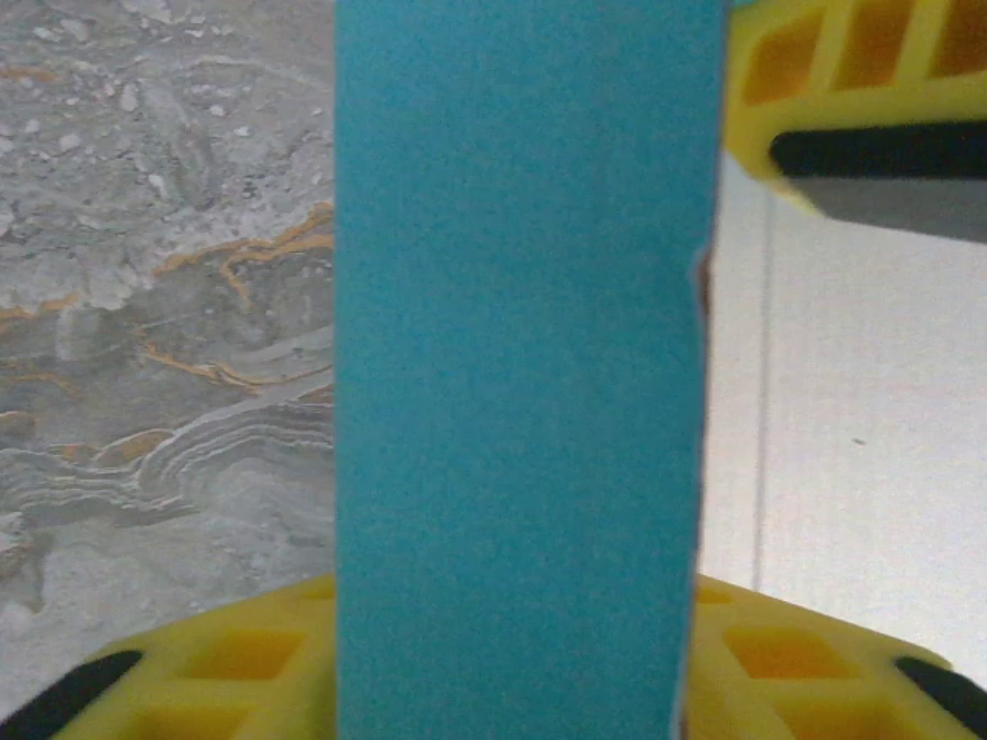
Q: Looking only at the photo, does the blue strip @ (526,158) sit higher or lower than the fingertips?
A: In the photo, the blue strip @ (526,158) appears higher than the fingertips.
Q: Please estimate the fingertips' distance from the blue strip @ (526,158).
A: It's 66 mm.
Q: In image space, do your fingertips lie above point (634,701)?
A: Yes.
